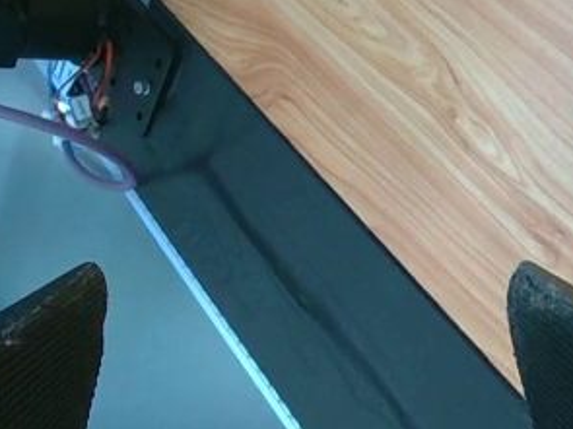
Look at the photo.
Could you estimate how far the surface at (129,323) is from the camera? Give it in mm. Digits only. 542
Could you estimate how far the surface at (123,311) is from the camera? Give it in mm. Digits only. 546
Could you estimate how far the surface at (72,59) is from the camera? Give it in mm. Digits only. 514
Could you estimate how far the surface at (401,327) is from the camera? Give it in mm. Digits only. 357
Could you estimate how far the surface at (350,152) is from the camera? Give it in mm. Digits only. 372
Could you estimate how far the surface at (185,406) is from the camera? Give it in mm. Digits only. 498
